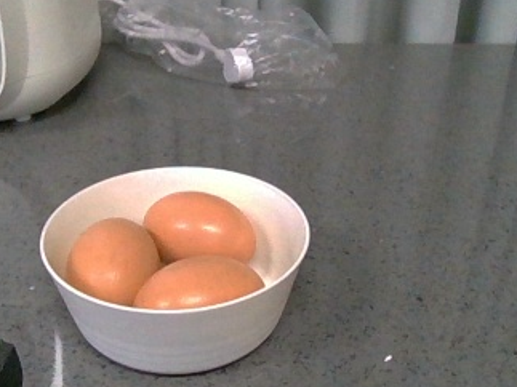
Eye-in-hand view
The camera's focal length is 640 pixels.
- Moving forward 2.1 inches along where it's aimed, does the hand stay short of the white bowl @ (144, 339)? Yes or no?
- yes
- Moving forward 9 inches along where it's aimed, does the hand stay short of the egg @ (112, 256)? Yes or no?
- no
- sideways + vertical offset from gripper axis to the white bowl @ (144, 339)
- The gripper should go 3.6 centimeters left and 9.7 centimeters down.
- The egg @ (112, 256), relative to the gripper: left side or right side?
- Hmm, left.
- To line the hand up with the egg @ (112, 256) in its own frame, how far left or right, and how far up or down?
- To center the egg @ (112, 256) on the tool axis, the gripper moves 5.3 centimeters left and 8.3 centimeters down.
